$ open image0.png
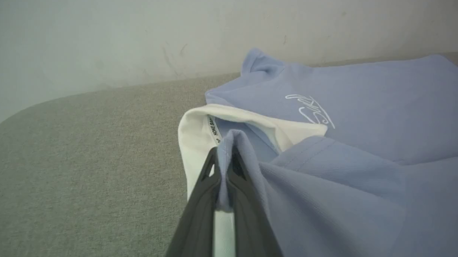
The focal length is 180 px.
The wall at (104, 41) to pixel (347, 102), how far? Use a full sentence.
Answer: A string stretched from the wall at (104, 41) to pixel (347, 102) would measure 44 centimeters.
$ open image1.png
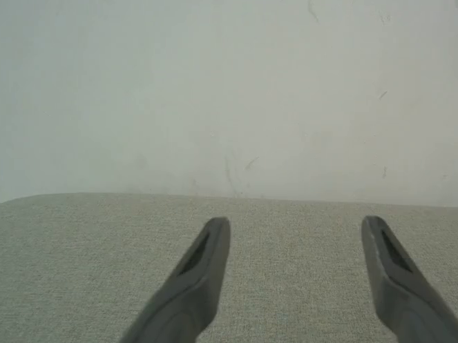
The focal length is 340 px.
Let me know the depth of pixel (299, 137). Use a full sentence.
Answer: The camera sees pixel (299, 137) at a depth of 53 centimeters.
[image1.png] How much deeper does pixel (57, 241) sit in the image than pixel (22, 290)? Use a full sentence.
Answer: Pixel (57, 241) sits deeper in the scene than pixel (22, 290), by 7 centimeters.
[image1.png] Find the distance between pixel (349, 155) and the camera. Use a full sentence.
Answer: The distance from the camera to pixel (349, 155) comes out to 53 centimeters.
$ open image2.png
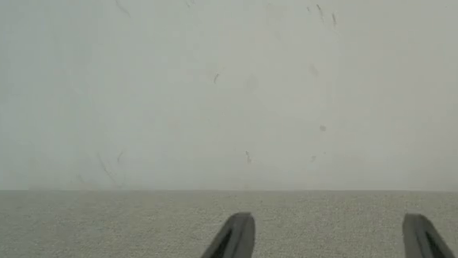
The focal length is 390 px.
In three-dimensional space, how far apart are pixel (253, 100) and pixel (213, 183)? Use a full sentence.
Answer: As the crow flies, pixel (253, 100) to pixel (213, 183) is 17 centimeters.
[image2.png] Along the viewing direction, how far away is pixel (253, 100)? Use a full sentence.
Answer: The distance between the lens and pixel (253, 100) is 60 centimeters.
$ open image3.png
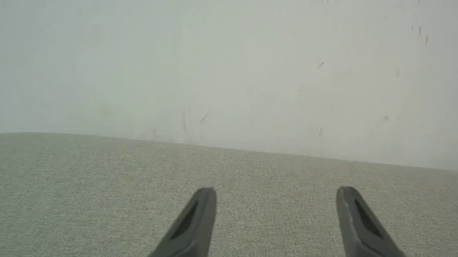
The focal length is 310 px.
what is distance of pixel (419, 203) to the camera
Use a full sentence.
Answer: The estimated depth of pixel (419, 203) from the camera is 32 centimeters.
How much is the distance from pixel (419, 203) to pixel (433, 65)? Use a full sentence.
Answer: Measured in 3D, the distance from pixel (419, 203) to pixel (433, 65) is 32 centimeters.
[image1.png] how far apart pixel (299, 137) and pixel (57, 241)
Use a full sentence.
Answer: Measured point to point, pixel (299, 137) and pixel (57, 241) are 34 centimeters apart.
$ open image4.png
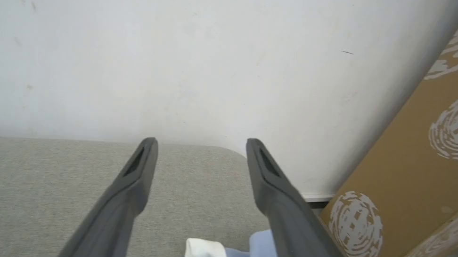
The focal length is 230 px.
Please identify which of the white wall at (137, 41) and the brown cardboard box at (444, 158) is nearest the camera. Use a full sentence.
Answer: Looking at the white wall at (137, 41) and the brown cardboard box at (444, 158), the camera sits closer to the white wall.
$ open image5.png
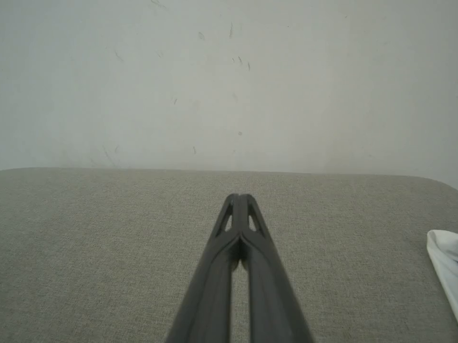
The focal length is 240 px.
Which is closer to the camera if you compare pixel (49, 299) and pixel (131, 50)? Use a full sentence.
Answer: For pixel (49, 299) versus pixel (131, 50), closer to the camera is pixel (49, 299).
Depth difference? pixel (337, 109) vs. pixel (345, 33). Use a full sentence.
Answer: Compared with pixel (345, 33), pixel (337, 109) is farther from the lens by 7 centimeters.
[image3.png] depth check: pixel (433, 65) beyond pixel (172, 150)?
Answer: yep
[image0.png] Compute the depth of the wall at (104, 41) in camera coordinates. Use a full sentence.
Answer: The range from the camera to the wall at (104, 41) is 36 centimeters.
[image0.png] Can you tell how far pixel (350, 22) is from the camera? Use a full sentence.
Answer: The camera sees pixel (350, 22) at a depth of 39 centimeters.
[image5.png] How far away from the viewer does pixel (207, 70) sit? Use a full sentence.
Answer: Pixel (207, 70) appears at a camera distance of 52 centimeters.
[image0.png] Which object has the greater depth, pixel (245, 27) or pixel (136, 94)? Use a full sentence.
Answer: Comparing how far pixel (245, 27) and pixel (136, 94) are from the camera, the farther is pixel (245, 27).
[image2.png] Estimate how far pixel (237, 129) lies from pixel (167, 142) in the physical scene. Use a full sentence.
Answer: The real-world distance between pixel (167, 142) and pixel (237, 129) is approximately 13 centimeters.
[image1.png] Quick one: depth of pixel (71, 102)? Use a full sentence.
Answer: Seen from the camera, pixel (71, 102) lies at a depth of 57 centimeters.
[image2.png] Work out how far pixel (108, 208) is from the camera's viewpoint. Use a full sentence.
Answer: In camera coordinates, pixel (108, 208) has a depth of 50 centimeters.
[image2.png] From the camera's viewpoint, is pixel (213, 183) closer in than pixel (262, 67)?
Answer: nope
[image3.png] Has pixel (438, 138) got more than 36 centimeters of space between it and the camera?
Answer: yep
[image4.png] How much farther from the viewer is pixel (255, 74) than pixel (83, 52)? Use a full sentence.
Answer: Pixel (255, 74) sits deeper in the scene than pixel (83, 52), by 14 centimeters.
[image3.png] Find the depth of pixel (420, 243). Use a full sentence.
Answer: The depth of pixel (420, 243) is 26 centimeters.
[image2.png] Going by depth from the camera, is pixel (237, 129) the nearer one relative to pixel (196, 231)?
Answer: nope
